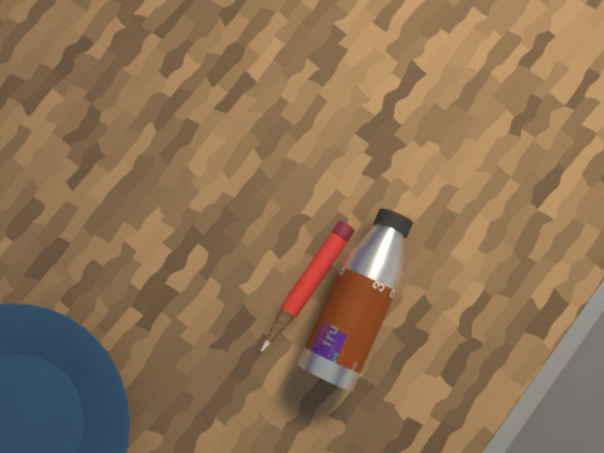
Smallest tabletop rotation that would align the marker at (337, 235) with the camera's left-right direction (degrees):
56 degrees
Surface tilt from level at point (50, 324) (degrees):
25 degrees
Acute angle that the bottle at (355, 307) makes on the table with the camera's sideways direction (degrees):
65 degrees
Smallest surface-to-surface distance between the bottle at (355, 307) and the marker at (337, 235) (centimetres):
0.8 cm
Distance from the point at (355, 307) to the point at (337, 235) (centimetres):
6.9 cm
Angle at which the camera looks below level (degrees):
82 degrees
